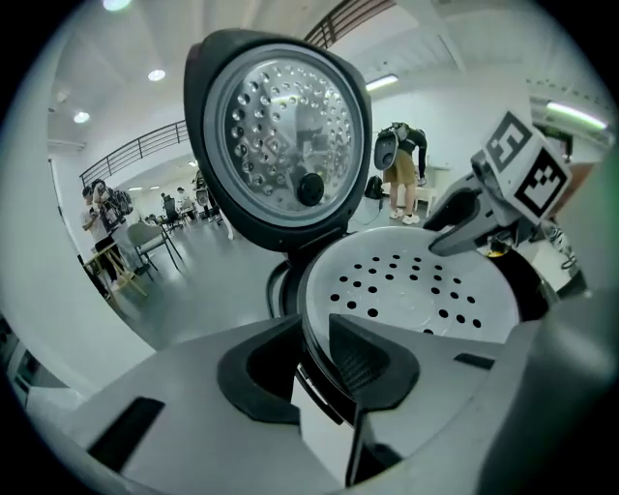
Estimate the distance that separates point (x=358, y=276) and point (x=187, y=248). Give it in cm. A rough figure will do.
294
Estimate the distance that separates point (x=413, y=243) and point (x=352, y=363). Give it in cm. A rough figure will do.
19
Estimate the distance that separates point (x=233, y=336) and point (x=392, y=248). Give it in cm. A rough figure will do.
22
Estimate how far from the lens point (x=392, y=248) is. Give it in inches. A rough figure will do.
8
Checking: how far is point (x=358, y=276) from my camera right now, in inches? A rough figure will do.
7
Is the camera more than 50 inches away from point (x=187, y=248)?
yes
